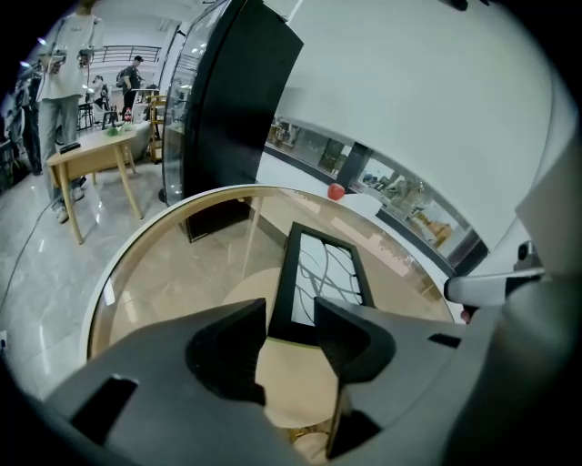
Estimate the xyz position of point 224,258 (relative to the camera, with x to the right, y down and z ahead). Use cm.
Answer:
(-32.0, 12.6, 61.4)

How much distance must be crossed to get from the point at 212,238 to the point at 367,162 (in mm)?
1020

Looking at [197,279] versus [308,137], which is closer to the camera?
[197,279]

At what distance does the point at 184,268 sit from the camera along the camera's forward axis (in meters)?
0.51

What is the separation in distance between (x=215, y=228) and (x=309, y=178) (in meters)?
0.63

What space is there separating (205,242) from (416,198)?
4.049 feet

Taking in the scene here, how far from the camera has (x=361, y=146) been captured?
0.59m

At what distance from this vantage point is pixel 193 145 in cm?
36.5

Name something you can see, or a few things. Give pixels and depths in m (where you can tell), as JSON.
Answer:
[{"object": "black pillar", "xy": [231, 101]}, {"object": "red ball", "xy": [336, 191], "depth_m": 0.597}]

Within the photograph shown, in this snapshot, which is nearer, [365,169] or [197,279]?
[197,279]

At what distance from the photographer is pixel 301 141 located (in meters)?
0.98

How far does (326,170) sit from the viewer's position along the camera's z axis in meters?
0.88

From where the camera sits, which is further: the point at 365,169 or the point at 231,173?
the point at 365,169

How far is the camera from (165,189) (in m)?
0.62

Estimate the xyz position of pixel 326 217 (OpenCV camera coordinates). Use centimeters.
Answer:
(10.8, -4.5, 41.5)

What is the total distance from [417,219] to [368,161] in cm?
48.7

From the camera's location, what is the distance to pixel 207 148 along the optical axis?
415 mm

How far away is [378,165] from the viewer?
28.34 inches
